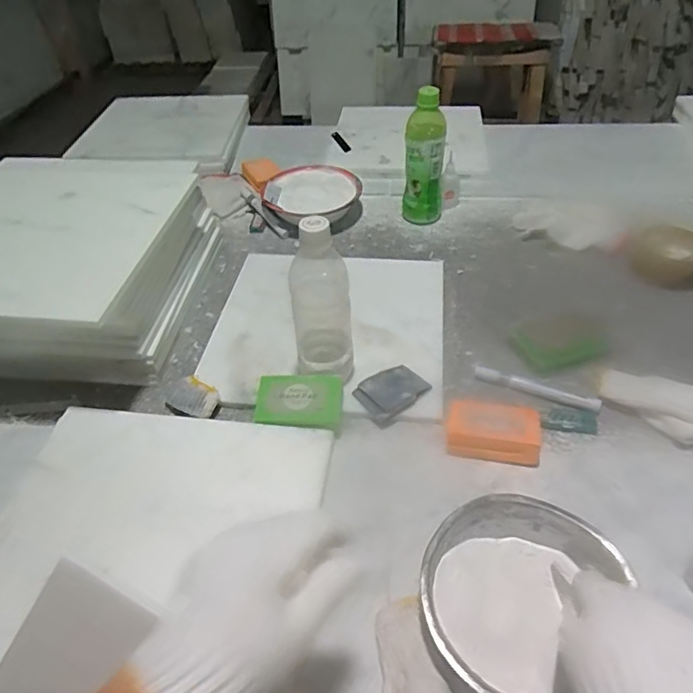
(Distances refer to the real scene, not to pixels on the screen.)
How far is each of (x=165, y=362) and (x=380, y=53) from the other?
7.462 feet

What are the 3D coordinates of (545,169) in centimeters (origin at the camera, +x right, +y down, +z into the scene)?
(37.1, -33.0, 101.3)

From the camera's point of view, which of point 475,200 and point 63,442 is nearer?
point 63,442

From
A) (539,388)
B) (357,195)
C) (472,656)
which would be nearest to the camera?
(472,656)

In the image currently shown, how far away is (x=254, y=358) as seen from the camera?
0.687 meters

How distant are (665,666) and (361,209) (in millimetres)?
760

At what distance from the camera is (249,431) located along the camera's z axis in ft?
1.907

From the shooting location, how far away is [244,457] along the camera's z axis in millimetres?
564

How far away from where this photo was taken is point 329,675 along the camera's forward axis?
0.422m

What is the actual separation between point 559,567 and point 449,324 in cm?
34.0

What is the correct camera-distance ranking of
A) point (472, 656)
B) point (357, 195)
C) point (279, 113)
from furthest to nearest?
point (279, 113), point (357, 195), point (472, 656)

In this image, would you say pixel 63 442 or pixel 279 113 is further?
pixel 279 113

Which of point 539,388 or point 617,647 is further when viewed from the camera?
point 539,388

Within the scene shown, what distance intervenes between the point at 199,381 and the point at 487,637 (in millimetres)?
404

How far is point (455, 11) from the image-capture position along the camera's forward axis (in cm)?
242.3

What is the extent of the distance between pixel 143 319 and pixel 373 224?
1.384 feet

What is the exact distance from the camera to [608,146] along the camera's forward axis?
1057 millimetres

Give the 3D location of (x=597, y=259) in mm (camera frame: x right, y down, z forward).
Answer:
(378, -131, 818)

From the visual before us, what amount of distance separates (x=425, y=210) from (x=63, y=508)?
656mm

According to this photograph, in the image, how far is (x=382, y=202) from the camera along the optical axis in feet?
3.094

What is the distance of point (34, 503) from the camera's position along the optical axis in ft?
1.713

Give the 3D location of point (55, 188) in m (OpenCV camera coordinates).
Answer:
(-0.363, -0.197, 0.677)

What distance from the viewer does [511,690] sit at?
394 mm
